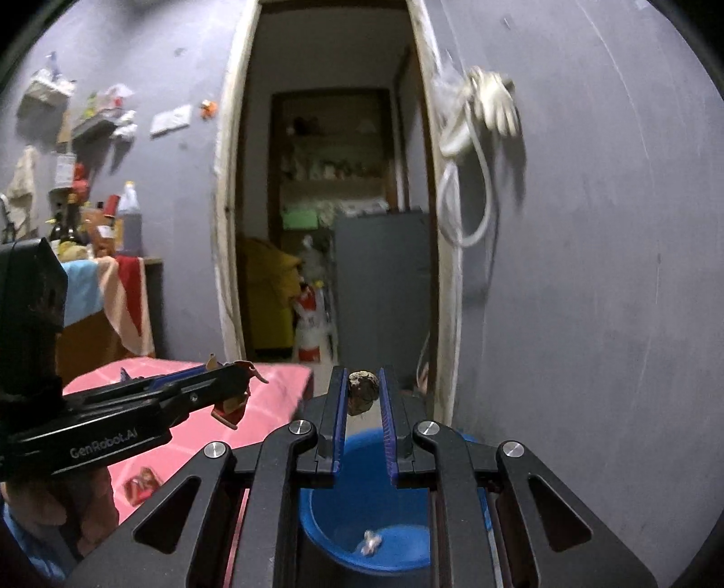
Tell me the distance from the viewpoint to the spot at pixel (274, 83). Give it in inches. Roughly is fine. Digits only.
65

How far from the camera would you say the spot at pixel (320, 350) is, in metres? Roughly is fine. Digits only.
1.77

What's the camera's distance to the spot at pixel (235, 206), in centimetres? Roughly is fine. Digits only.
81

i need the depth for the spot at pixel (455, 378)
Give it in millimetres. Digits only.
902

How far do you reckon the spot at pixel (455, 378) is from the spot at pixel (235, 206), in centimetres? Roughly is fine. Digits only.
95

